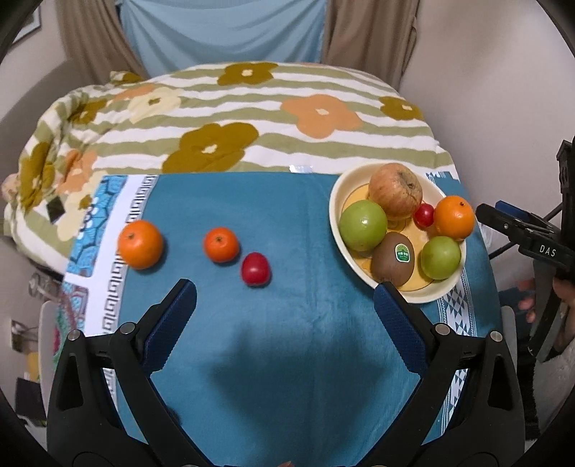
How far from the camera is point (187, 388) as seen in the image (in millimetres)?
159

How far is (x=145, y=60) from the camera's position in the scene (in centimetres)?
97.1

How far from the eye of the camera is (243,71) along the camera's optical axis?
0.873m

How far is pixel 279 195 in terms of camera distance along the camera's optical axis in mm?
292

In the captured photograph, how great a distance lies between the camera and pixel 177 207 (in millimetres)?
274

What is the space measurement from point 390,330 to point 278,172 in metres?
0.268

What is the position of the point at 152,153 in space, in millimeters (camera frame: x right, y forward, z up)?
(-438, 605, 219)

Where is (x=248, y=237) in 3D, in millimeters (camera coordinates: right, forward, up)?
(-44, 257, -20)

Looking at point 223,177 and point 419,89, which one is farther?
point 419,89

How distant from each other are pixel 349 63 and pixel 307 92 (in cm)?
61.4

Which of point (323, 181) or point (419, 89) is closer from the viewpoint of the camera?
point (323, 181)

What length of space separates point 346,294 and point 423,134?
0.746 meters

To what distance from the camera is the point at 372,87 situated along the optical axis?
880 mm

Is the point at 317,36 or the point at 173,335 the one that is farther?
the point at 317,36

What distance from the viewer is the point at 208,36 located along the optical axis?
0.961m

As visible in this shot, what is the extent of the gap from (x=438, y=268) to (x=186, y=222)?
0.308 meters

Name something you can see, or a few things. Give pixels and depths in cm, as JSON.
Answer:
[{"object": "orange", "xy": [454, 217], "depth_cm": 20.7}, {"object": "blue cloth", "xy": [280, 352], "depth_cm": 19.0}, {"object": "flowered striped blanket", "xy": [252, 119], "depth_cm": 66.9}, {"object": "large red-yellow apple", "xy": [395, 190], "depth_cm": 22.3}, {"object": "small red fruit", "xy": [423, 215], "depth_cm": 25.6}, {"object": "kiwi", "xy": [392, 259], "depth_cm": 20.2}]

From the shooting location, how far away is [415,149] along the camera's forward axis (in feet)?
2.072
